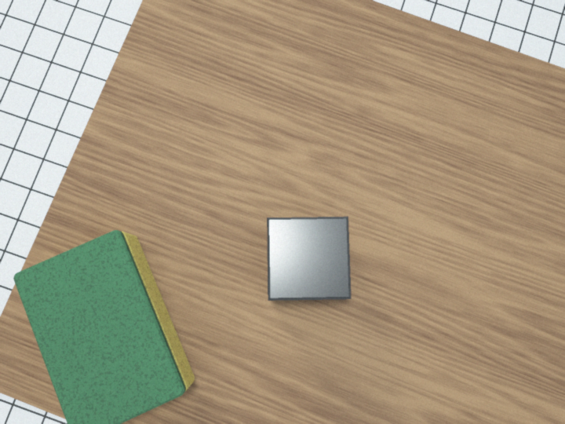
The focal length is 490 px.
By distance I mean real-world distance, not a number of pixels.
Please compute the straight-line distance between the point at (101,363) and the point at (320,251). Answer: approx. 0.117 m
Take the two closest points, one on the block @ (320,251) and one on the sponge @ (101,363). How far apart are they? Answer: approx. 0.053 m
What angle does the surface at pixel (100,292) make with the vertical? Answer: approx. 90 deg
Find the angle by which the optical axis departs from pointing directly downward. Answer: approx. 8 deg
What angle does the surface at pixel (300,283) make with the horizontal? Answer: approx. 0 deg
